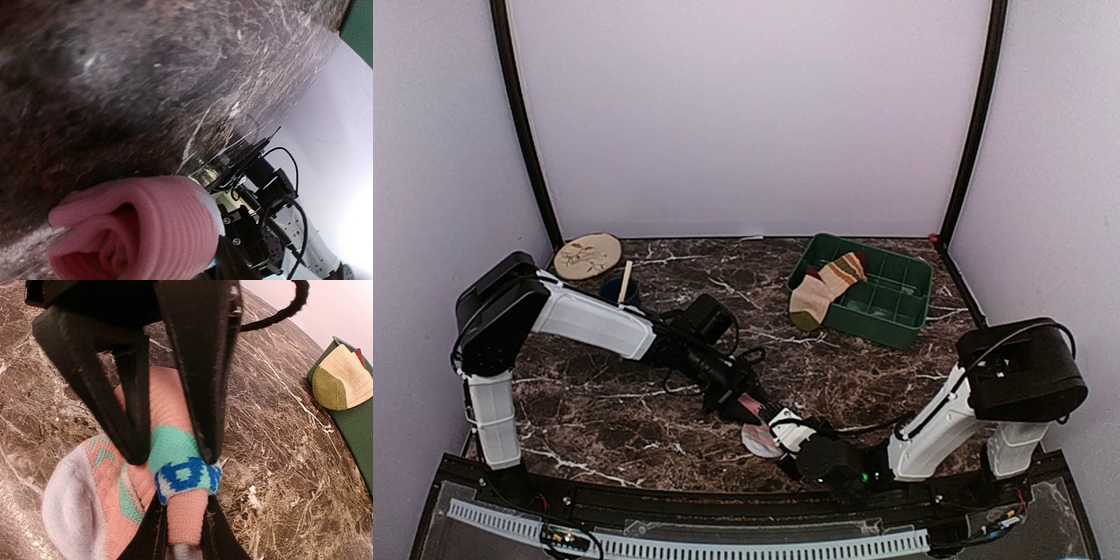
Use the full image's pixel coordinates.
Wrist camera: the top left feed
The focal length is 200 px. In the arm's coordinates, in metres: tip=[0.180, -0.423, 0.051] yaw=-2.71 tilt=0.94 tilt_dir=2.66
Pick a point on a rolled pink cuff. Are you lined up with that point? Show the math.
Rolled pink cuff: at (145, 227)
Where the gripper would land if lowered straight down: (138, 188)
Offset right in the picture ≈ -0.006 m (measured parallel to the ground, though from here the point appears right of the landing spot)
Offset up in the picture ≈ 0.036 m (measured parallel to the ground, though from here the point appears below the landing spot)
Picture right, in the arm's axes = (cos(yaw), sin(yaw)) = (cos(-2.71), sin(-2.71)) = (-0.908, -0.418)
Picture up, in the arm's axes = (-sin(yaw), cos(yaw)) = (0.418, -0.908)
Move = offset right × picture right + offset up × picture up = -0.006 × (-0.908, -0.418) + 0.036 × (0.418, -0.908) = (0.020, -0.030) m
Goal = tip + move = (0.180, -0.423) + (0.020, -0.030) = (0.200, -0.453) m
Distance to move = √(0.020² + (-0.030)²) = 0.036 m
Lined up (within 0.02 m)? 0.036 ≥ 0.02, so no
